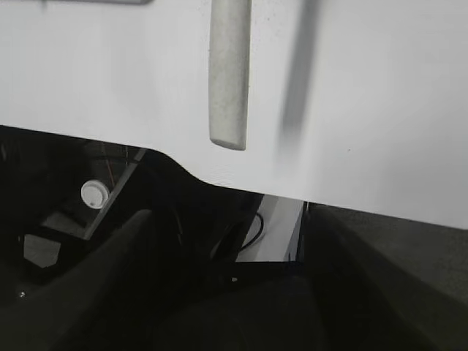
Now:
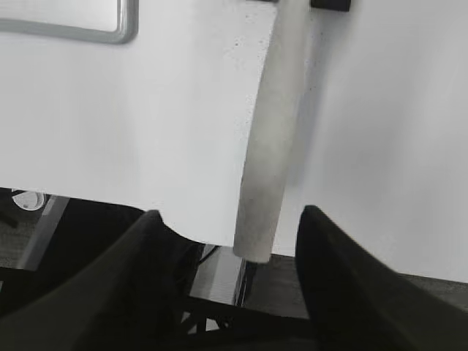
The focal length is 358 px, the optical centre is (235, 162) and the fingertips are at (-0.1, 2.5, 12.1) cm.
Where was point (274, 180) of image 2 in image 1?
[229, 54]
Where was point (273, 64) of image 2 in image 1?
out of view
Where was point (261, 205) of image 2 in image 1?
[222, 78]
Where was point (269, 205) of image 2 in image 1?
[229, 78]
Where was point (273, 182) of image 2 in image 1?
[228, 56]
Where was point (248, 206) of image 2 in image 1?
[212, 83]
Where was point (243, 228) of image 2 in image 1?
[211, 105]
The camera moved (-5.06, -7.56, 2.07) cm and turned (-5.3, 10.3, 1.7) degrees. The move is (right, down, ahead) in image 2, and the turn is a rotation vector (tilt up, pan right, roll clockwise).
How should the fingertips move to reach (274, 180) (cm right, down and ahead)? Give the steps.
Match in image 1: (229, 54)
Lens distortion: small
Corrected for the turn = (229, 54) rotated by (5.3, -10.3, -1.7) degrees = (158, 15)
Disparity in y = 15 - 180 = -165 px
Pixels from centre = 15 - 162 = -147 px
Depth = (focal length · move down - pixels from centre · move ahead) / disparity = (358 · (-7.56) - (-147) · 2.07) / (-165) = (-2706.48 - (-304.29)) / (-165) = -2402.19 / (-165) = 14.6 cm
Right of the camera = (x - centre x) · depth / focal length = (274 - 235) · 14.6 / 358 = 1.6 cm
Down from the camera = (y - centre y) · depth / focal length = (180 - 162) · 14.6 / 358 = 0.7 cm
Offset = (right, down, depth) - fingertips = (1.6, 0.7, 14.6) - (-0.1, 2.5, 12.1) = (1.7, -1.8, 2.5) cm
Would closing now pinch that exact spot? no
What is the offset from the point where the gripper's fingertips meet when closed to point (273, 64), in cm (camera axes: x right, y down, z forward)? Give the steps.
Match in image 1: out of view, so can't triangulate
Estimated depth ≈ 12.8 cm
Right of the camera = (x - centre x) · depth / focal length = (273 - 235) · 12.8 / 358 = 1.4 cm
Down from the camera = (y - centre y) · depth / focal length = (64 - 162) · 12.8 / 358 = -3.5 cm
Offset = (right, down, depth) - fingertips = (1.4, -3.5, 12.8) - (-0.1, 2.5, 12.1) = (1.5, -6.0, 0.7) cm
Would closing now pinch that exact spot? no
